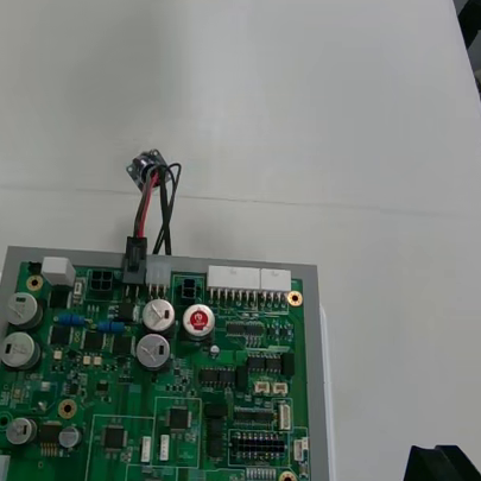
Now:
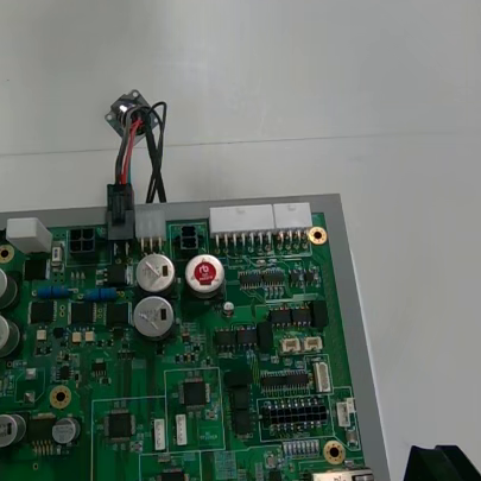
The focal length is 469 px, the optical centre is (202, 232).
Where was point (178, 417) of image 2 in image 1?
[163, 437]
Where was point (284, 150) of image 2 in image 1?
[279, 212]
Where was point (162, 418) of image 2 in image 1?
[149, 436]
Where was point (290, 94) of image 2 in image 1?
[290, 163]
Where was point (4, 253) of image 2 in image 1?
[34, 282]
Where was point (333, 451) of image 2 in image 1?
[286, 480]
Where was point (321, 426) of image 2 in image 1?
[279, 458]
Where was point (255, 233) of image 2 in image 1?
[244, 291]
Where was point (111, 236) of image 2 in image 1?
[125, 280]
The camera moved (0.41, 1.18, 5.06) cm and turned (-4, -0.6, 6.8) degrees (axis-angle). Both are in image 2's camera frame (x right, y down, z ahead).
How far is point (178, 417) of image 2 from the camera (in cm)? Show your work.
Same point in image 1: (163, 437)
Lens distortion: small
Without the rotation = (163, 437) rotated by (4, 0.6, -6.8) degrees = (191, 402)
Disparity in y = 402 - 417 = -15 px
Pixels from centre = 402 - 232 = 170 px
Depth = (focal length * move down - pixels from centre * move ahead) / disparity = (469 * 1.18 - 170 * 5.06) / (-15) = (553.42 - 860.2) / (-15) = -306.78 / (-15) = 20.5 cm
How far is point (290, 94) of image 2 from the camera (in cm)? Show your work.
Same point in image 1: (290, 163)
Lens distortion: small
Without the rotation = (290, 163) rotated by (4, 0.6, -6.8) degrees = (285, 119)
Disparity in y = 119 - 94 = 25 px
Pixels from centre = 119 - 232 = -113 px
Depth = (focal length * move down - pixels from centre * move ahead) / disparity = (469 * 1.18 - (-113) * 5.06) / 25 = (553.42 - (-571.78)) / 25 = 1125.2 / 25 = 45.0 cm
